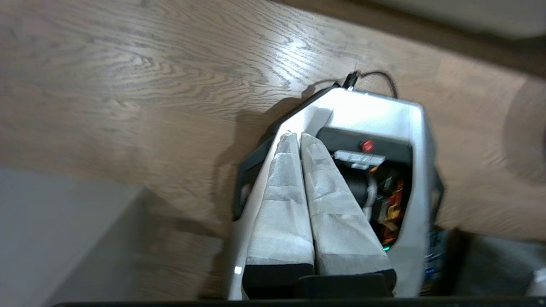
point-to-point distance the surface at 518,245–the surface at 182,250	45.4 inches
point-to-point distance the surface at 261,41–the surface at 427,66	22.0 inches
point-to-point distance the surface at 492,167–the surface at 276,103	34.6 inches
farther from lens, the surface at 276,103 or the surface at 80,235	The surface at 276,103
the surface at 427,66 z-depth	36.0 inches
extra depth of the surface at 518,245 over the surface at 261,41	5.7 inches
